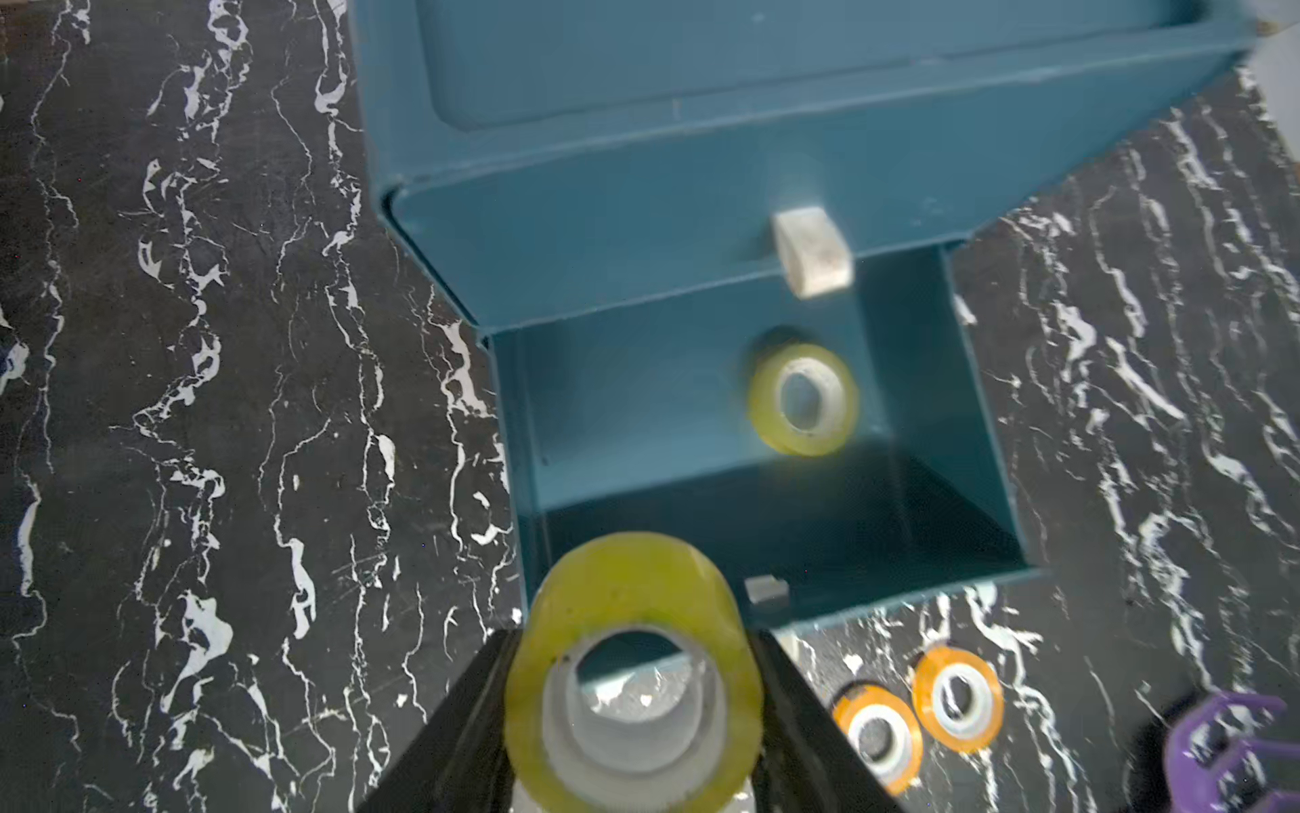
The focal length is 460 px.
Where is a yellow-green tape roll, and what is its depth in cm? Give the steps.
Location: (801, 360)
Endpoints: (800, 455), (807, 343)
Size in pixels = sqrt((807 - 800)^2 + (455 - 343)^2) = 112 px
Physical size ≈ 5.1 cm
Distance = focal length * physical size / size in pixels = 460 * 5.1 / 112 = 20.9 cm
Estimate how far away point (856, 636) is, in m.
0.288
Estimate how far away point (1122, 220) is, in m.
0.358
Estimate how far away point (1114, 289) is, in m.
0.347
